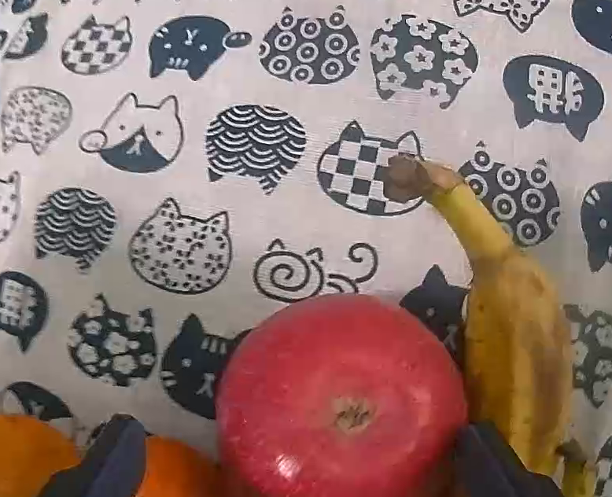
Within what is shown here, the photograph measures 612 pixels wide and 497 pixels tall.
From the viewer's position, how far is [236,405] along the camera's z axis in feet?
0.362

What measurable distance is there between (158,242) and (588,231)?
160mm

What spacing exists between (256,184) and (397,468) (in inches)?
4.65

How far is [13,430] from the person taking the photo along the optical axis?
0.133 meters

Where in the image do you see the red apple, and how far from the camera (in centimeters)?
(342, 417), 10.3 centimeters

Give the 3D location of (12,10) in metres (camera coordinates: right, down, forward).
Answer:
(-0.177, -0.152, 0.233)

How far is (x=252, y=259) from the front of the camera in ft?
0.584

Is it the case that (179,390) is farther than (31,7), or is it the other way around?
(31,7)

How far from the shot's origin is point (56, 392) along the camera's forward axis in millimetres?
176

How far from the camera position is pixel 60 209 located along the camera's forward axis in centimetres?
19.2

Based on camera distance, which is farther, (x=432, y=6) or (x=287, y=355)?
(x=432, y=6)

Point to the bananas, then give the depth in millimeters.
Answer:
(517, 342), 120 millimeters

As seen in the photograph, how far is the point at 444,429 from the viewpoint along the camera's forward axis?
0.345 feet

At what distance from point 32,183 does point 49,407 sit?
100 millimetres

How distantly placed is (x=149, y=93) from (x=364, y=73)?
9.2 centimetres

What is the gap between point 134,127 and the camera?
197 millimetres

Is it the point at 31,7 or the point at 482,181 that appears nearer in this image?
the point at 482,181

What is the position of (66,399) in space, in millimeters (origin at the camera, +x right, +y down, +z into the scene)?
(-99, 60, 176)

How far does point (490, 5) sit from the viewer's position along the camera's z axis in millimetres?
163
